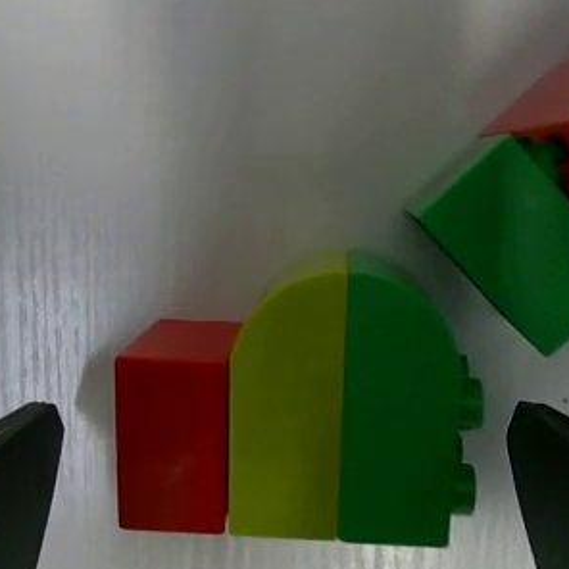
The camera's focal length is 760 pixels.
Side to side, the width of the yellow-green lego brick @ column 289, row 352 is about 1.8 centimetres.
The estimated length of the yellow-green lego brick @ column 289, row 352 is 4.5 centimetres.
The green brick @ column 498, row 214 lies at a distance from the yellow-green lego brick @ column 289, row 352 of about 4.0 centimetres.
